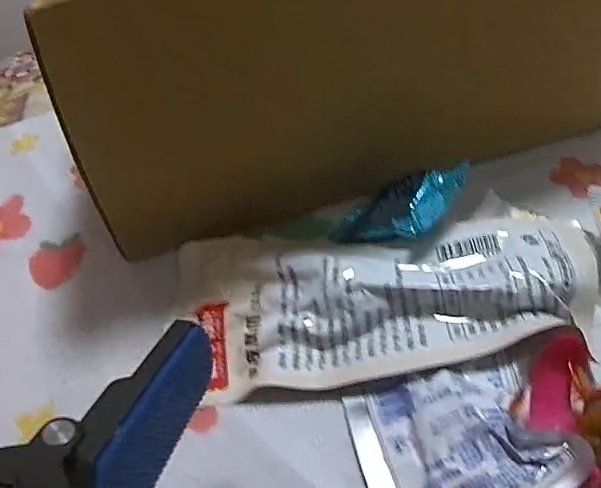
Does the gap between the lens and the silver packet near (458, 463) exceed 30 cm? no
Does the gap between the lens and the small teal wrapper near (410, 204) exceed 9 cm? yes
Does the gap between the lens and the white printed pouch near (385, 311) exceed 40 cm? no
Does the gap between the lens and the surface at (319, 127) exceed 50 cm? no
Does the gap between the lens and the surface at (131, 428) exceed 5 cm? yes
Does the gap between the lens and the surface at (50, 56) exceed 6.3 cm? yes
